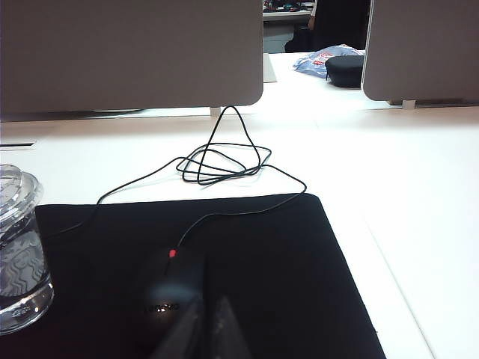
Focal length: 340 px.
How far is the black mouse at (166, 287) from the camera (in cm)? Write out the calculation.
Physical span ≈ 8.0 cm
Opposite edges: (131, 323), (200, 254)
Span in the image = sqrt((200 - 131)^2 + (323 - 254)^2) = 98 px
Distance = focal length * physical span / span in the image = 340 * 8.0 / 98 = 27.8 cm
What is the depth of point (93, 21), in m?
0.626
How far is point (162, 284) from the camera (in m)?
0.266
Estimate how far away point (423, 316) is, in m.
0.272
